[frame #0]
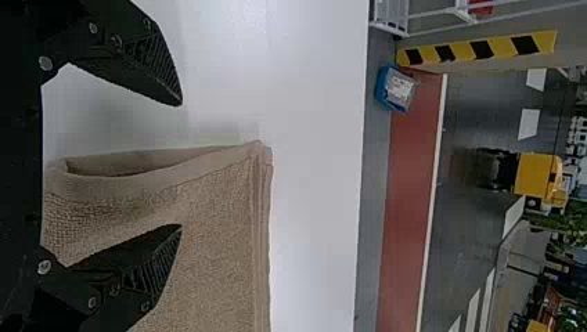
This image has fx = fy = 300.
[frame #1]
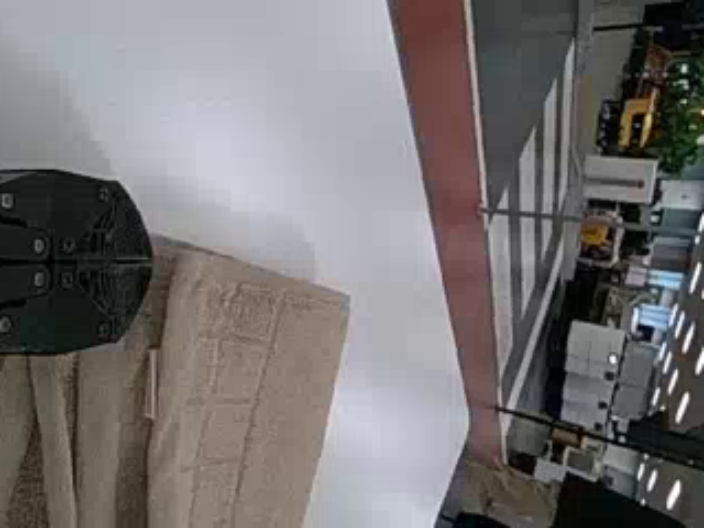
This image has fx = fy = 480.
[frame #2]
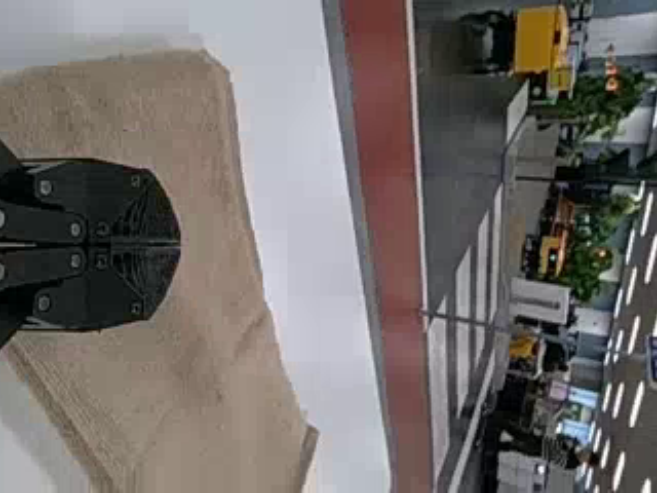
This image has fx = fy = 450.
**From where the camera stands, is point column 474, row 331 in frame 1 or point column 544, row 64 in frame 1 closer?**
Point column 474, row 331 in frame 1.

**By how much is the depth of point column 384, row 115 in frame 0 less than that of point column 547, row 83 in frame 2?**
583.8 cm.

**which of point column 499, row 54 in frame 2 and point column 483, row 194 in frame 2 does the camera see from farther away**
Point column 483, row 194 in frame 2.

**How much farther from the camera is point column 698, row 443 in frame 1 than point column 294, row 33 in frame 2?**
390.7 cm.

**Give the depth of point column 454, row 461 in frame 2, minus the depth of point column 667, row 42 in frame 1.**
-581.9 cm.

